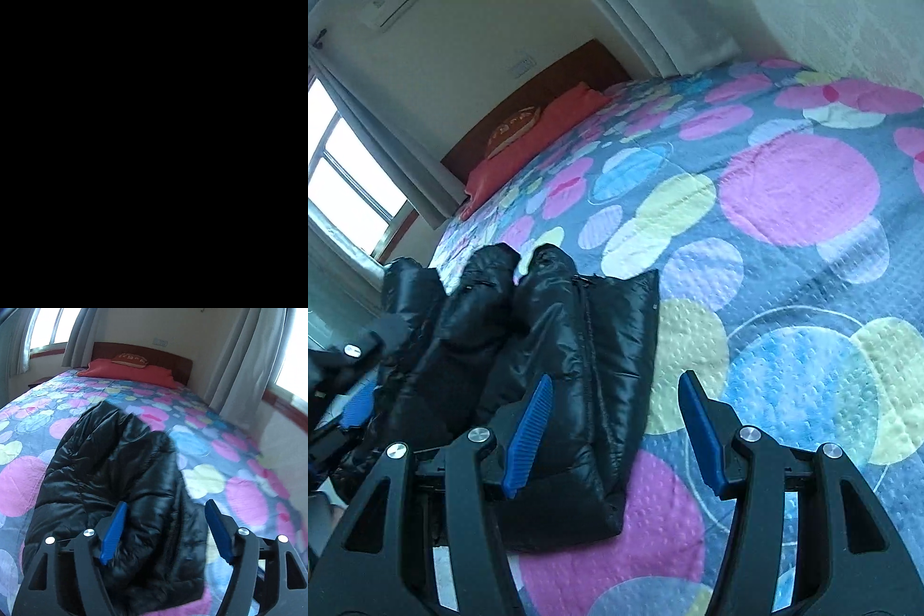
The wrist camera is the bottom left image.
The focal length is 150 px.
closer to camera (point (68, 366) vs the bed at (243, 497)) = The bed at (243, 497).
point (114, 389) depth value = 784 mm.
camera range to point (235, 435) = 670 mm.
